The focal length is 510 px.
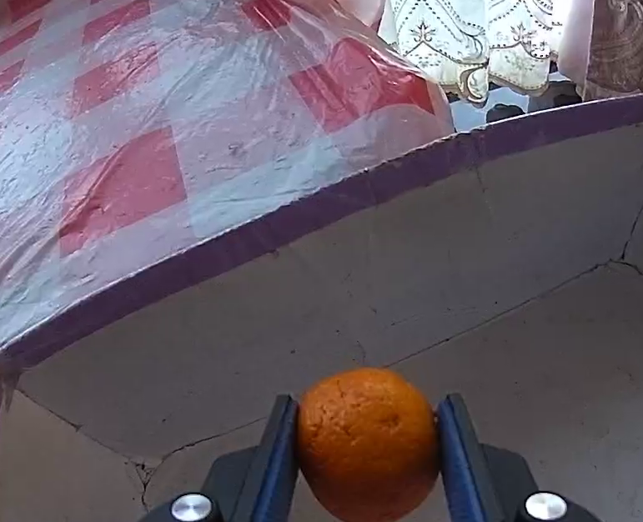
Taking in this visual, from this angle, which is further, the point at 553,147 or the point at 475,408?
the point at 475,408

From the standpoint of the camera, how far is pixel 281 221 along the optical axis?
0.17 m

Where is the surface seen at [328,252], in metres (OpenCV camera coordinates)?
(0.002, -0.003, 0.180)

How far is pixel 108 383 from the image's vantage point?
18.3cm

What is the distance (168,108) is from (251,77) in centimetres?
4.2

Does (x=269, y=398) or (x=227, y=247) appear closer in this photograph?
(x=227, y=247)

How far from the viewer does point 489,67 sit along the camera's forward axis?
1.02 metres

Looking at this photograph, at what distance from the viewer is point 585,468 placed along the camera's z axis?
0.19 metres

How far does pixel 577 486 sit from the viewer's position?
18.7 centimetres

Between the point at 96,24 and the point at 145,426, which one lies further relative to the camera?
the point at 96,24

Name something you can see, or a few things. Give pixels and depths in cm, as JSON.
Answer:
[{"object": "box", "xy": [583, 354], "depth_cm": 22.5}]

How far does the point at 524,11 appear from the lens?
0.91 m

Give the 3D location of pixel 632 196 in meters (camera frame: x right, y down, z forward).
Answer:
(0.144, -0.032, 0.208)

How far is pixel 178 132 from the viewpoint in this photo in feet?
0.70

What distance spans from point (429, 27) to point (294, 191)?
0.93m

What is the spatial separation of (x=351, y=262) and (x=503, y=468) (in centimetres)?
11.0

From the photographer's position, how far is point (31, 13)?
45.5 centimetres
